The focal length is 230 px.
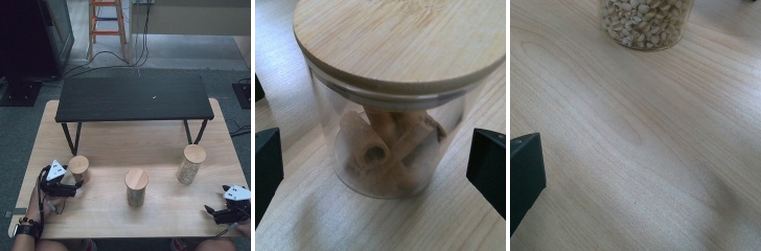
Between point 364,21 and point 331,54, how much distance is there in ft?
0.07

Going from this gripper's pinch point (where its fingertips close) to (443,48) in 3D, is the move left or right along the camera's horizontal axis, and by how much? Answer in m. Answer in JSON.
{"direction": "right", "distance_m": 0.024}

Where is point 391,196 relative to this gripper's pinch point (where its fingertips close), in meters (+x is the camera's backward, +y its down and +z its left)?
(-0.024, 0.035, -0.010)

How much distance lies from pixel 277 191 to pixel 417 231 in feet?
0.29

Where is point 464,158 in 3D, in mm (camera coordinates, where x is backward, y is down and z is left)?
(-162, 22, -57)

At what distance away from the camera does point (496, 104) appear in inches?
7.49

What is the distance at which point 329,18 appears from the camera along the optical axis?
0.08 metres

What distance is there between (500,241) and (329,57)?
0.14m

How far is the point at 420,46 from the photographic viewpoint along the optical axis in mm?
75

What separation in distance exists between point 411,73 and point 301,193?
0.364ft

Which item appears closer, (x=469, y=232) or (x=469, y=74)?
(x=469, y=74)

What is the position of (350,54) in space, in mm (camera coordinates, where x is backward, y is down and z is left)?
(-72, -23, 10)

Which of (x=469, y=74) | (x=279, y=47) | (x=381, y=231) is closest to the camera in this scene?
(x=469, y=74)

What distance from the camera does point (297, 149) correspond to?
0.16m

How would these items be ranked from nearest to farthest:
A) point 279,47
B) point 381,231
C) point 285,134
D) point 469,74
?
point 469,74
point 381,231
point 285,134
point 279,47

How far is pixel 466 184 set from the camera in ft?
0.50

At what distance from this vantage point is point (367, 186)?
130 mm

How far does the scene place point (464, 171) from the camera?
0.16 meters

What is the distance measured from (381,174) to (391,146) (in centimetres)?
2.5

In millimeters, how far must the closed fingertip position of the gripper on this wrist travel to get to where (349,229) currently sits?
58

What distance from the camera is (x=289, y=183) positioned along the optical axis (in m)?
0.14

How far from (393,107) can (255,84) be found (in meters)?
0.14

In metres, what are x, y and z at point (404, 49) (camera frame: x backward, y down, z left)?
(-0.074, -0.024, -0.007)

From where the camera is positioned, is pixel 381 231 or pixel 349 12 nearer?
pixel 349 12

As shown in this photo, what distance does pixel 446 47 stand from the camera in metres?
0.07

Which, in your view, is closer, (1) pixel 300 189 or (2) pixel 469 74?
(2) pixel 469 74

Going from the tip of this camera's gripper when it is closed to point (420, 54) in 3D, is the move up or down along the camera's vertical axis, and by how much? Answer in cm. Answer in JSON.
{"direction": "up", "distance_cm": 3.0}
